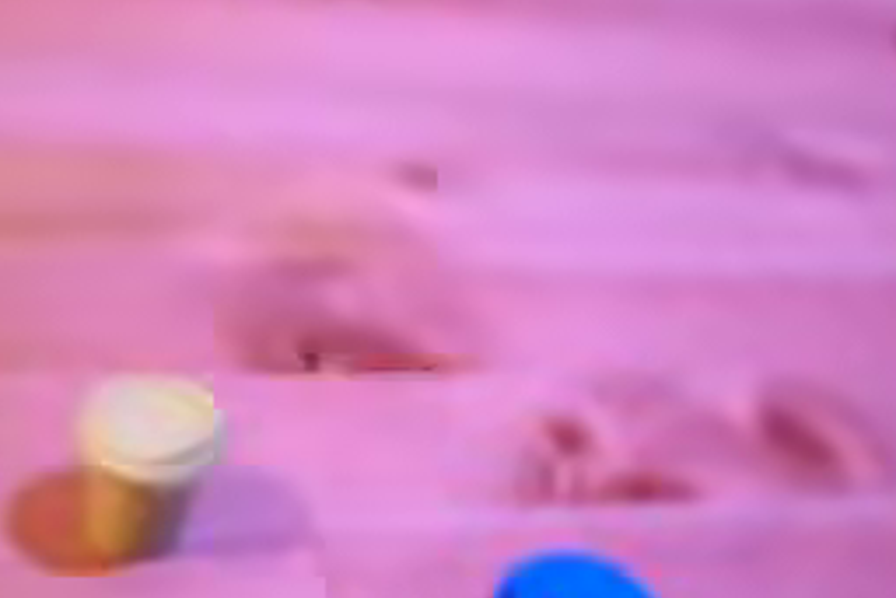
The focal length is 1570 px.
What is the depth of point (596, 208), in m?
0.490
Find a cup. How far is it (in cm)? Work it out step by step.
Pixel: (145, 428)
Edge pixels: (150, 375), (150, 554)
Size in pixels = 554 - 375 = 179 px
True size ~ 3.9 cm
Depth = focal length * true size / size in pixels = 1570 * 3.9 / 179 = 34.2 cm
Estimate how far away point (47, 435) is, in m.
0.359
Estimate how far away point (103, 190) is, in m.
0.433
